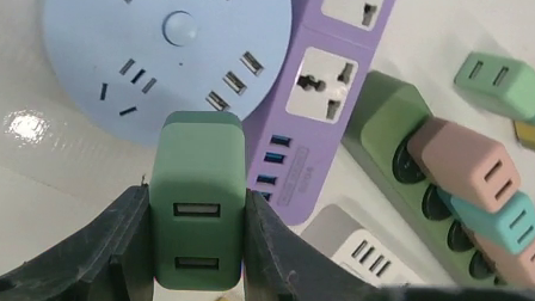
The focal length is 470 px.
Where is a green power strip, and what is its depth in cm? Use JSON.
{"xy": [391, 109], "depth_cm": 25.7}
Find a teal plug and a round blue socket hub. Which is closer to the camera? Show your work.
Teal plug: pixel (197, 190), depth ≈ 12.9 cm
Round blue socket hub: pixel (167, 11), depth ≈ 19.2 cm
Depths: 12.9 < 19.2
Answer: teal plug
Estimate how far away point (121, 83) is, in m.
0.196
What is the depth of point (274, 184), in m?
0.244
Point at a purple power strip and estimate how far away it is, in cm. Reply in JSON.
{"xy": [289, 148], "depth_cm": 23.9}
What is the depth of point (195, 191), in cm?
12.9
